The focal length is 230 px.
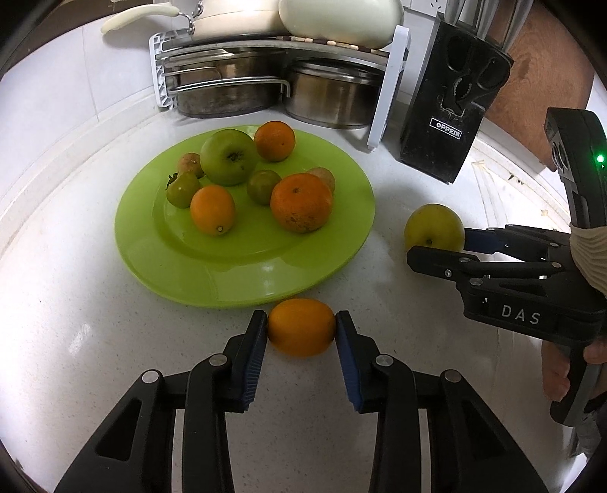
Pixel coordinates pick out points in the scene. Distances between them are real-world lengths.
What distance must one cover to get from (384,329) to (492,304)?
0.240 ft

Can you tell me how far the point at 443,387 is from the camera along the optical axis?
5.7cm

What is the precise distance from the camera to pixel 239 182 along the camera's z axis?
0.621ft

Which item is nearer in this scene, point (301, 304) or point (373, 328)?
point (301, 304)

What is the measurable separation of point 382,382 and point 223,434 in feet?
0.176

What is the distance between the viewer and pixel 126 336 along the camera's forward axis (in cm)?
11.5

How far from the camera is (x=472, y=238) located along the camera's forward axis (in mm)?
152

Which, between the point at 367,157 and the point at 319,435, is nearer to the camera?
the point at 319,435

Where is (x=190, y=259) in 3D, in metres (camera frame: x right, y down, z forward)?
(-0.073, 0.002, 0.142)

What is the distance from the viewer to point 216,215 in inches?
5.67

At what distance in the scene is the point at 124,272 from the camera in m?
0.141

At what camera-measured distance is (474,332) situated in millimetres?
139

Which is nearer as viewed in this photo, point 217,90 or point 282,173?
point 282,173

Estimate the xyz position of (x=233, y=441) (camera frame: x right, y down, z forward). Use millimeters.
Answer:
(-36, 98, 91)

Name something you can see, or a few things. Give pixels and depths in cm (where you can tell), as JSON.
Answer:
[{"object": "largest", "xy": [302, 202], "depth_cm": 14.5}, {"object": "white rack", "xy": [387, 91], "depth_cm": 18.7}, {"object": "white table", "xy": [95, 341]}, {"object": "green plate", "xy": [243, 277], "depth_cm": 13.5}, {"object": "small orange", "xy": [302, 327], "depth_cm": 10.7}, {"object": "green apple", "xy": [228, 157], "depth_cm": 16.7}]

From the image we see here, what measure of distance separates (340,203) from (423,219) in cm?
6.7

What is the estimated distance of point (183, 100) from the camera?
279 mm

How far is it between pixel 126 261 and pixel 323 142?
0.216m
